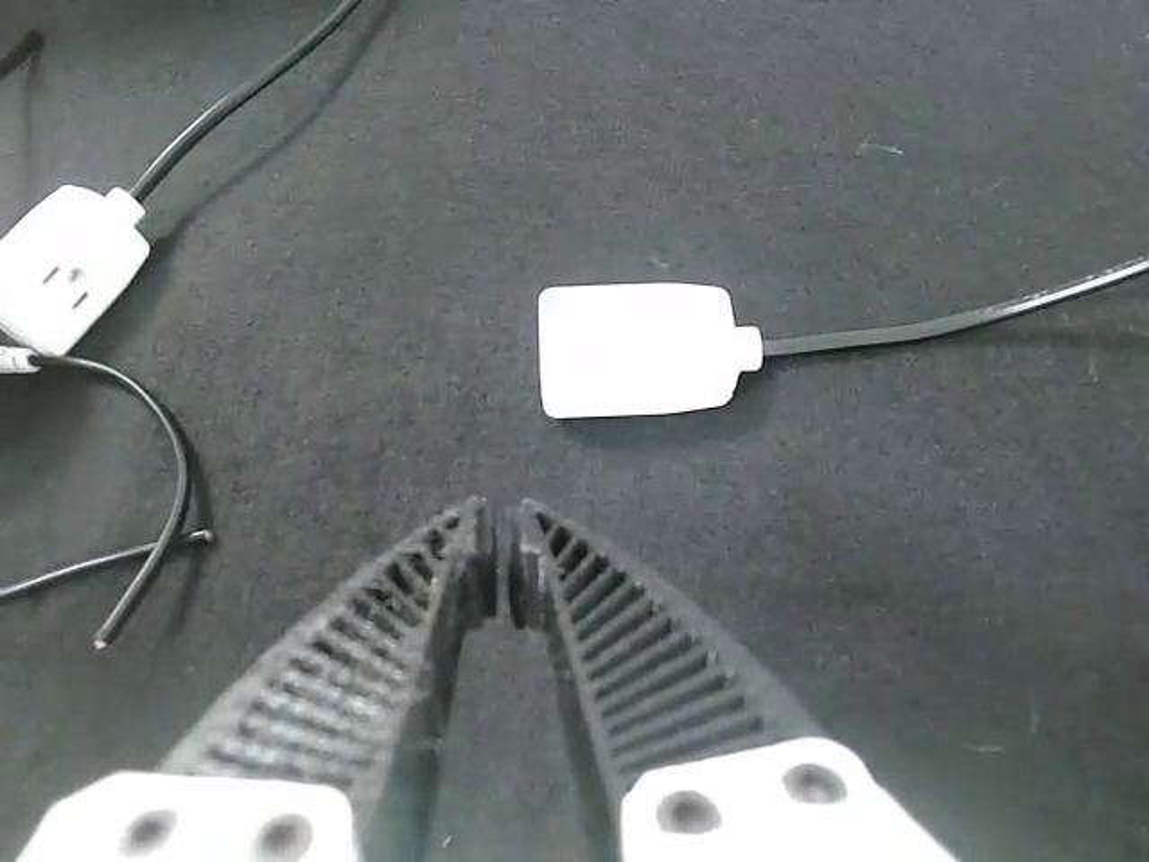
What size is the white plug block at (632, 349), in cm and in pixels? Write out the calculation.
True span ≈ 5.4 cm
Edges: (541, 353), (762, 344)
Span in pixels = sqrt((762 - 541)^2 + (353 - 344)^2) = 221 px
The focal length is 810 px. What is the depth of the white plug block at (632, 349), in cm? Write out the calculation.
Distance = focal length * true span / span in pixels = 810 * 5.4 / 221 = 19.8 cm
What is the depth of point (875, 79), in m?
0.247
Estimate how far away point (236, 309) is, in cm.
25.5
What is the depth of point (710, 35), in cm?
27.1
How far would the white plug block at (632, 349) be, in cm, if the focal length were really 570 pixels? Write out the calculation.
Distance = focal length * true span / span in pixels = 570 * 5.4 / 221 = 13.9 cm
